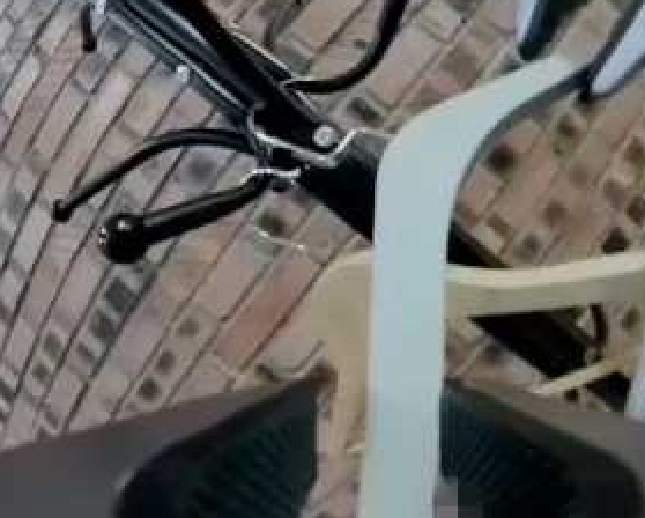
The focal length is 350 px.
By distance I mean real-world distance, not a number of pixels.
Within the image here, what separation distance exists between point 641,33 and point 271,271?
1.414ft

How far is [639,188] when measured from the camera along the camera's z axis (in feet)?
1.286

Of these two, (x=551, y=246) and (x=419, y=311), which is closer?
(x=419, y=311)

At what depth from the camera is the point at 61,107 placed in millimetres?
431

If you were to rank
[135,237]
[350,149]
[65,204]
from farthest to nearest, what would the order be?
[65,204] > [350,149] > [135,237]

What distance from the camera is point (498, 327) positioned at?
0.742ft

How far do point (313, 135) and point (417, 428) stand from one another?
161 mm

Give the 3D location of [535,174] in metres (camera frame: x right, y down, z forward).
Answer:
(0.283, -0.110, 0.404)

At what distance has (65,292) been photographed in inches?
19.05

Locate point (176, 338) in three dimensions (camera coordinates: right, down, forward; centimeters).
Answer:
(-20.6, 11.4, 48.2)

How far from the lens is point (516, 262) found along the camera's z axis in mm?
429

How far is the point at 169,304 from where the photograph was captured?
0.473 meters

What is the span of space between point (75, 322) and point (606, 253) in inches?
31.78

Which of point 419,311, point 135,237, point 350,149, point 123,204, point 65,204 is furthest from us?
point 123,204

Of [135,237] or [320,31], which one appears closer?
[135,237]

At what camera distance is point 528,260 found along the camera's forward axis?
42.7 centimetres

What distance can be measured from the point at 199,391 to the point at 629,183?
70.7 centimetres

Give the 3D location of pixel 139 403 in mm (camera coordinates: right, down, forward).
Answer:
(-286, 227, 510)

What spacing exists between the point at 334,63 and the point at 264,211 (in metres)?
0.208

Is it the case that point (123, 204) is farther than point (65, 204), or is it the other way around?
point (123, 204)

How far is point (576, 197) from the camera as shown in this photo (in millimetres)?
405

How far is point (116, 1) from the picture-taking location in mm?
189

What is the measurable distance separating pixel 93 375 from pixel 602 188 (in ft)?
2.690
